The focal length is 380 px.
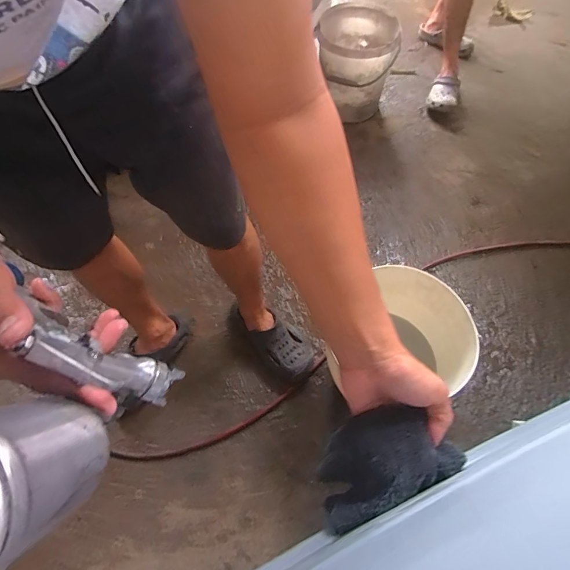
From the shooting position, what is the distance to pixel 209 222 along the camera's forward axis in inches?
25.56

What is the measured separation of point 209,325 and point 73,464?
946 mm

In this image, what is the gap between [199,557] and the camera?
0.861 m

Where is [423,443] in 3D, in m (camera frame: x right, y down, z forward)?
(0.136, 0.155, 0.376)

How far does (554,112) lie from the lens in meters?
1.630

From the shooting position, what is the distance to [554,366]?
1.069 m

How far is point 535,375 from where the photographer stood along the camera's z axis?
3.494 ft

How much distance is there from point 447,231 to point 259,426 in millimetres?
882

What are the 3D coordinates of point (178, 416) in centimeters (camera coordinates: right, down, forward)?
(-28.5, 35.1, 102.0)

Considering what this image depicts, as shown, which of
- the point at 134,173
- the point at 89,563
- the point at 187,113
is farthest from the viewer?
the point at 89,563

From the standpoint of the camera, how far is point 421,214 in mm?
1350

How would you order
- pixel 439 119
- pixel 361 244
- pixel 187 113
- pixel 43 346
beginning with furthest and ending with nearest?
pixel 439 119 → pixel 187 113 → pixel 361 244 → pixel 43 346

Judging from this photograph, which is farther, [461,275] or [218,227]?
[461,275]

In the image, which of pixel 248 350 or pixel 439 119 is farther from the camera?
pixel 439 119

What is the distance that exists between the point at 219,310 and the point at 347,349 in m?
0.830

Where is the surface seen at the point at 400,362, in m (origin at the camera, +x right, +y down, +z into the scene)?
(0.110, 0.074, 0.365)

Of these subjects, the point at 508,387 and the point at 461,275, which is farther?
the point at 461,275

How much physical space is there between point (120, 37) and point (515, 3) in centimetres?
236.2

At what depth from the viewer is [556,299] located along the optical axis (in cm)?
116.5

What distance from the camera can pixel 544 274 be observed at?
3.971ft

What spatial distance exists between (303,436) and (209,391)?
11.02 inches

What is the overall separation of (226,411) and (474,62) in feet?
6.354

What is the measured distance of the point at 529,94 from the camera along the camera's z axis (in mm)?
1688
